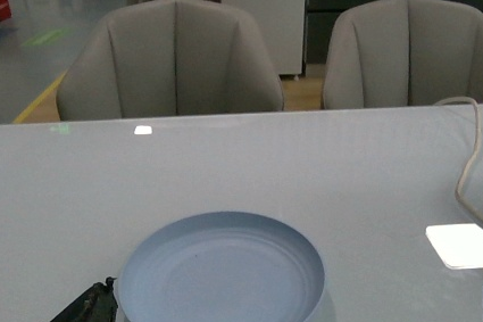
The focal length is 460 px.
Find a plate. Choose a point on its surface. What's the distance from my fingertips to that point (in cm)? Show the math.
Where the fingertips would meet: at (285, 275), depth ≈ 10.2 cm
Plate: at (221, 283), depth ≈ 45.6 cm
Ahead = object depth - fingertip depth = 45.6 - 10.2 = 35.4 cm
Right of the fingertips ≈ -3.4 cm
Down from the fingertips ≈ 8.3 cm
Straight-line distance = √(ahead² + right² + down²) = √(35.4² + (-3.4)² + 8.3²) = 36.5 cm
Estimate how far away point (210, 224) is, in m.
0.51
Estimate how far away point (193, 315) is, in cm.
42.1
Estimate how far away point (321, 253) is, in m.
0.50
